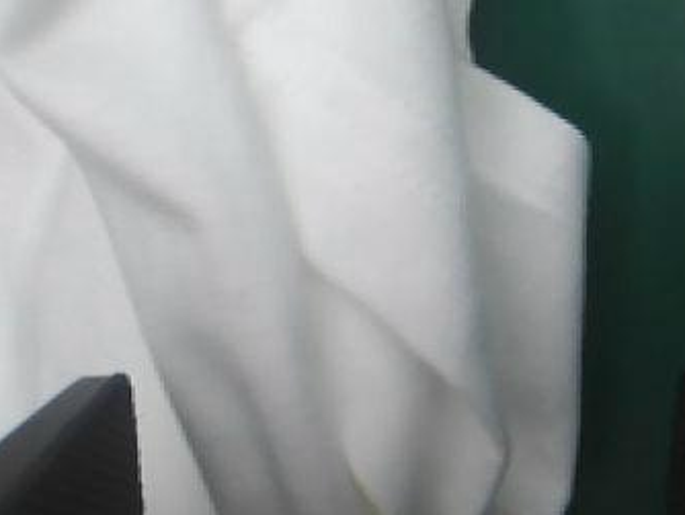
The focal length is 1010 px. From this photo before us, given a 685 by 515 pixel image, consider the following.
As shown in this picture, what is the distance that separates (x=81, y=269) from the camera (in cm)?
19.1

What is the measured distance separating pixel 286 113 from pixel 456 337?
39 mm

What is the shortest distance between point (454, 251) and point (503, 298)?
14 millimetres

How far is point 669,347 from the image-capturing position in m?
0.145

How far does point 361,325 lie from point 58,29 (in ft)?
0.204

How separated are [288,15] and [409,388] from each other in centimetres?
5.6

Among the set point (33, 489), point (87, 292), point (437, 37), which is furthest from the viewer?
point (87, 292)

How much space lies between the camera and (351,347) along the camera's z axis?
0.142 m

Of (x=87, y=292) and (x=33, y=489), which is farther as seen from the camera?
(x=87, y=292)

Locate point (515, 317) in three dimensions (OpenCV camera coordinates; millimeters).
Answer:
(25, 8, 144)

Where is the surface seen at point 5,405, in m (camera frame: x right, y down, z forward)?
(-0.064, 0.028, 0.199)

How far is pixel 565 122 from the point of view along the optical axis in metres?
0.138

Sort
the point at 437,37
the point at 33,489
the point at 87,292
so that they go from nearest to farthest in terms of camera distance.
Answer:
the point at 33,489
the point at 437,37
the point at 87,292

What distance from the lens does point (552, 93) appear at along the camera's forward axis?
0.146 m

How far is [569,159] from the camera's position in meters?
0.139

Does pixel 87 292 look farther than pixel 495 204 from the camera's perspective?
Yes

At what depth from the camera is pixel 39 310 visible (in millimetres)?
196

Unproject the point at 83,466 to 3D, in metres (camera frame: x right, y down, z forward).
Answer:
(-0.026, 0.021, 0.106)

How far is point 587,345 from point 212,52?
7.1cm

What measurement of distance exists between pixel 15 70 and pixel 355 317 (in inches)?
2.43

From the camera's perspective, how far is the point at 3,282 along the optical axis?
0.200m

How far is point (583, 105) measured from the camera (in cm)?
14.4

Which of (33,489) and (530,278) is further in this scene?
(530,278)
